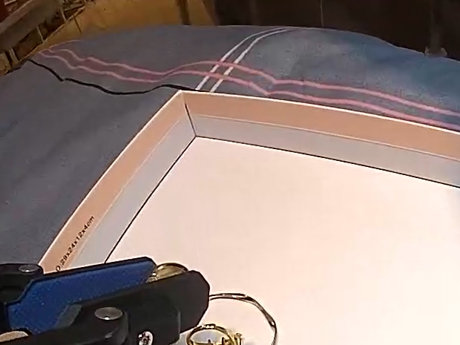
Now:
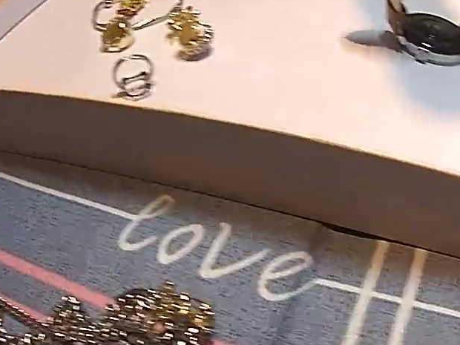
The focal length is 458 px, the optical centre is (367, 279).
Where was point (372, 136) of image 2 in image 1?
out of view
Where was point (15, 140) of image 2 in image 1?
out of view
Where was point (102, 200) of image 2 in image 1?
out of view
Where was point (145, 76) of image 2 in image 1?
out of view
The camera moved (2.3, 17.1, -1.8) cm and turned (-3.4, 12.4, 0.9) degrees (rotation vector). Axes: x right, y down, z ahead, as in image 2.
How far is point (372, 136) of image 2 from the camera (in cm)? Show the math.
Match in image 1: out of view, so can't triangulate
Depth ~ 17.6 cm
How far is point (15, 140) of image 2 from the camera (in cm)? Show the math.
Match in image 1: out of view, so can't triangulate
Depth ~ 13.8 cm
